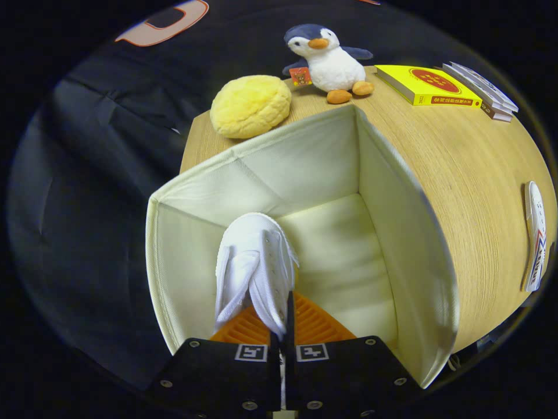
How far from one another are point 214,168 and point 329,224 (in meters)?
0.17

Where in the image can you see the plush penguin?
(328,58)

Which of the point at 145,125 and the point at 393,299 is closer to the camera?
the point at 393,299

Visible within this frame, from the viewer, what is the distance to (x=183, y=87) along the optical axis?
48.5cm

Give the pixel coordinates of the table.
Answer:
[473, 192]

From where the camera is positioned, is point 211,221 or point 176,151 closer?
point 211,221

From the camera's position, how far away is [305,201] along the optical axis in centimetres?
24.3

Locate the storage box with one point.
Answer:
(304,174)

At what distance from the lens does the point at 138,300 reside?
46.4cm

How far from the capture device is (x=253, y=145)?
0.15 m

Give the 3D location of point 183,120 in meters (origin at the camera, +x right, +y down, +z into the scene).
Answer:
(-0.396, -0.427, 0.640)

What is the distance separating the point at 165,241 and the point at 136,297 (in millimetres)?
575

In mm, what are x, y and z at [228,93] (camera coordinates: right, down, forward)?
(-88, -233, 265)

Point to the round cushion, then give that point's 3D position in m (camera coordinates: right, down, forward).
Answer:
(250, 106), at (-0.047, -0.194, 0.269)

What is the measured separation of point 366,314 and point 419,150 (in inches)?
11.52

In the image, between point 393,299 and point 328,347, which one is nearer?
point 328,347

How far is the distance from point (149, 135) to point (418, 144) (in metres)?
0.83

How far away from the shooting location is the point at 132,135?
1.634 ft

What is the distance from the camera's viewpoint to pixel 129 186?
1.803ft

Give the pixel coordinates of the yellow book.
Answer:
(426, 85)

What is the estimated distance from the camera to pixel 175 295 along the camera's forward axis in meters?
0.15

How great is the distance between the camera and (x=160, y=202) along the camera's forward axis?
7.37 inches
